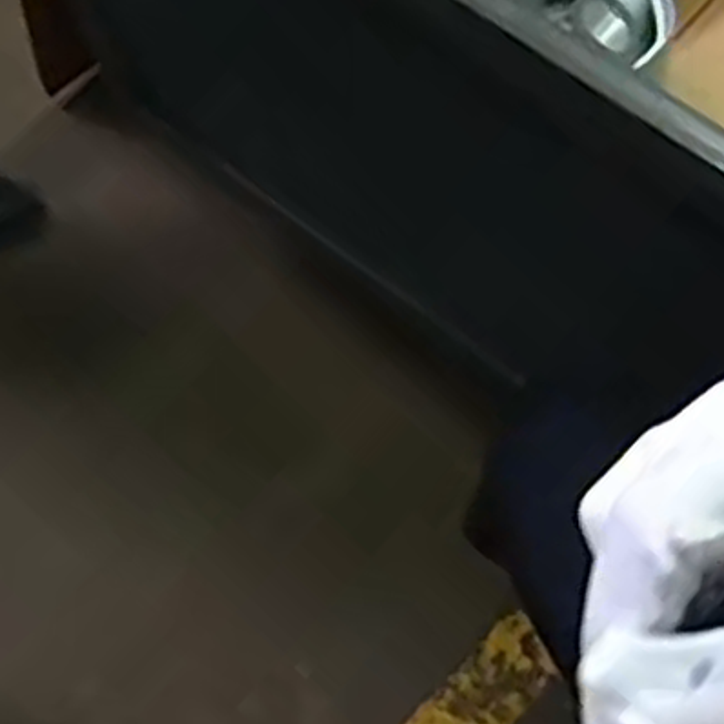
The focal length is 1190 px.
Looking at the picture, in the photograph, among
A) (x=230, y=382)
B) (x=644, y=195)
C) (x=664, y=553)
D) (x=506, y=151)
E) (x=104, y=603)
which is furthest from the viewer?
(x=230, y=382)

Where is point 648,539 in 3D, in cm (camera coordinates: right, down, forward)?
(5.1, 3.1, 20.7)

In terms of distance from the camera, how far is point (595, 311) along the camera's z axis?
0.629m

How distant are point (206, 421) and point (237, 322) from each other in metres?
0.137

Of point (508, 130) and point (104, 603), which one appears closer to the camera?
point (508, 130)

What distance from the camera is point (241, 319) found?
4.635 ft

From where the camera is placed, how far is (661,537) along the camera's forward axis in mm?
206

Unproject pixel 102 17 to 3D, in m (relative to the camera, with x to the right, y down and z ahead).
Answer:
(-0.219, -0.294, 1.022)

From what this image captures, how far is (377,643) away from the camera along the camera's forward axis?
1.078m

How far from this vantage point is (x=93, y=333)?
1.433 m

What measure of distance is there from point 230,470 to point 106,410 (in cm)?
16.5

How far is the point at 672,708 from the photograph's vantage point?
0.645ft

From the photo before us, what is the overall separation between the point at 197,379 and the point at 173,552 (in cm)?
22.6

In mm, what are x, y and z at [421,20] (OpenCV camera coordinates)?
(29, -169, 582)

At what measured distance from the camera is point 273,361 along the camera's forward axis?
4.691 feet

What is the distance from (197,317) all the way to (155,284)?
0.202 feet

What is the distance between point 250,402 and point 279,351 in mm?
80

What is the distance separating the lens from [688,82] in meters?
0.787

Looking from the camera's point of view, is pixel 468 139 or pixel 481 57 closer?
pixel 481 57

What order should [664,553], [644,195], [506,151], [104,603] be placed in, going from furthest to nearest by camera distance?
[104,603] → [506,151] → [644,195] → [664,553]

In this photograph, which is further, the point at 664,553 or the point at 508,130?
the point at 508,130

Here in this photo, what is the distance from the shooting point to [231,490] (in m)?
1.499

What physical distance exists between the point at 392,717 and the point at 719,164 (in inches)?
28.03
